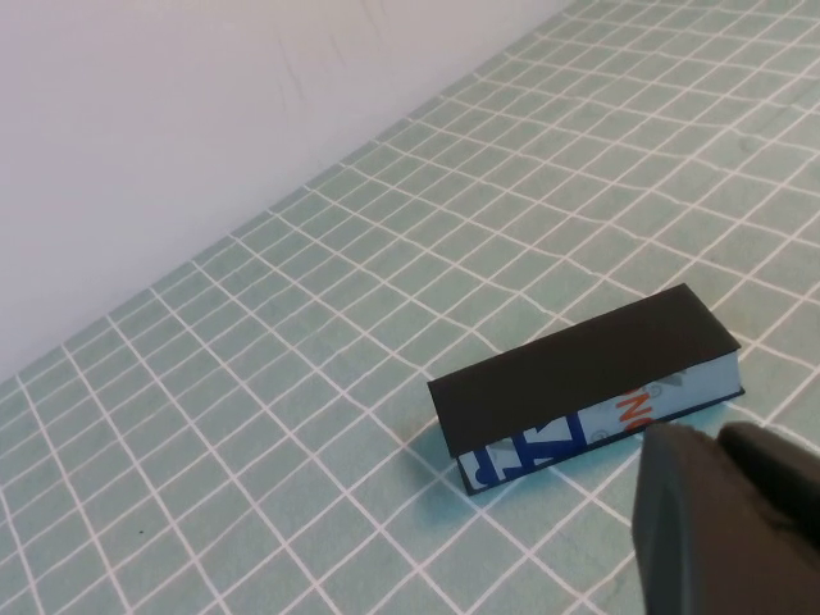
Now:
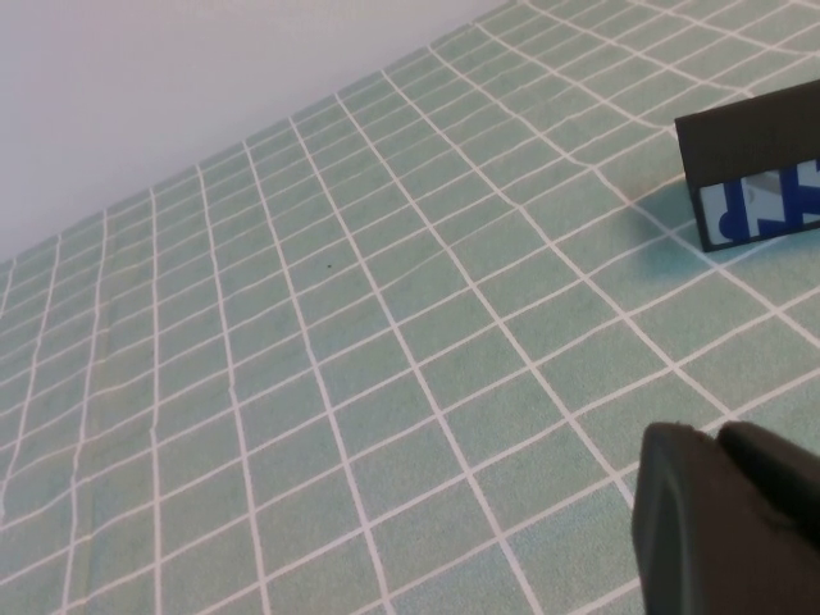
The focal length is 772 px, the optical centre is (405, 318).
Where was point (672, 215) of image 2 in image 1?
[438, 458]
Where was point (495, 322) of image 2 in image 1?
[312, 585]
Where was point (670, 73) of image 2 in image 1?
[414, 305]
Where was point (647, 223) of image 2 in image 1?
[421, 467]
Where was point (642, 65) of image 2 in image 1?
[390, 295]
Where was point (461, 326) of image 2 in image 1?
[283, 592]
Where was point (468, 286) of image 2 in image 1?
[281, 545]
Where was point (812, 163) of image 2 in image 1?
[533, 429]
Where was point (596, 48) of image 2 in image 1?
[349, 273]
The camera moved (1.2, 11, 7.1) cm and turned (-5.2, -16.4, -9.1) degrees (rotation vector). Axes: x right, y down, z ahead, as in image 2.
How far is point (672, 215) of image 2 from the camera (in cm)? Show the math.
In image 1: (438, 458)
Lens distortion: small
Corrected for the turn = (438, 458) rotated by (5.2, 16.4, 9.1) degrees = (647, 413)
Disparity in y = 413 - 215 = 198 px
Pixels from centre = 413 - 318 = 95 px
Depth = (focal length * move down - pixels from centre * move ahead) / disparity = (772 * 11 - 95 * 7.1) / 198 = (8492 - 674.5) / 198 = 7817.5 / 198 = 39.5 cm
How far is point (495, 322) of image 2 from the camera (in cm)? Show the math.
In image 1: (312, 585)
Lens distortion: small
Corrected for the turn = (312, 585) rotated by (5.2, 16.4, 9.1) degrees = (499, 508)
Disparity in y = 508 - 322 = 186 px
Pixels from centre = 508 - 318 = 190 px
Depth = (focal length * move down - pixels from centre * move ahead) / disparity = (772 * 11 - 190 * 7.1) / 186 = (8492 - 1349) / 186 = 7143 / 186 = 38.4 cm
